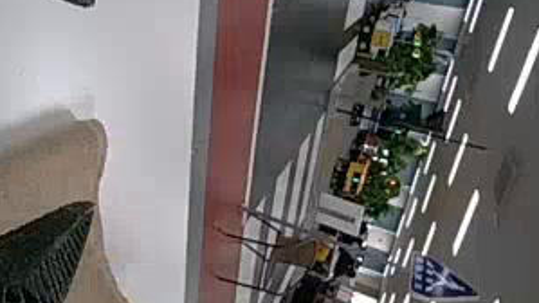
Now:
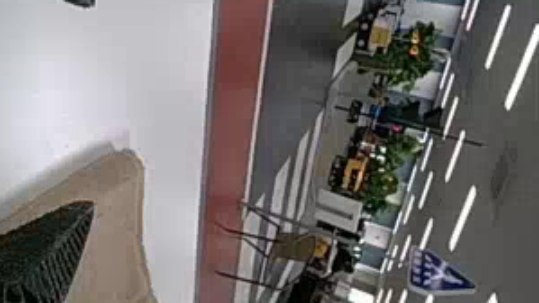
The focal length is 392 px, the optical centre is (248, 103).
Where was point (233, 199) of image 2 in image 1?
[233, 203]
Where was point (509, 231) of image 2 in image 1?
[512, 236]
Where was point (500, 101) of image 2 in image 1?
[503, 104]
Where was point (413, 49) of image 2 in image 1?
[415, 52]
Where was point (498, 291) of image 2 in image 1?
[502, 298]
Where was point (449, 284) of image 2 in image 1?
[451, 290]
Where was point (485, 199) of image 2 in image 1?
[489, 201]
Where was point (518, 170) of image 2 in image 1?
[521, 174]
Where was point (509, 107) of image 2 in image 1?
[512, 110]
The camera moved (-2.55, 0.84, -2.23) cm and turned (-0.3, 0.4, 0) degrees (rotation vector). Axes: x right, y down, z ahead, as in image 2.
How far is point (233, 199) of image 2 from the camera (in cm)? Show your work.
In image 1: (233, 203)
Lens distortion: small
Corrected for the turn = (233, 203) rotated by (0.3, -0.4, 0) degrees = (230, 201)
Parallax in x = 230 - 233 = -3 px, too small to triangulate
Estimated depth ≈ 358.0 cm
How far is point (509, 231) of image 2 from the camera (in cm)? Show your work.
In image 1: (512, 236)
Lens distortion: small
Corrected for the turn = (512, 236) rotated by (0.3, -0.4, 0) degrees = (508, 233)
Parallax in y = 233 - 231 = 2 px, too small to triangulate
Estimated depth ≈ 467.4 cm
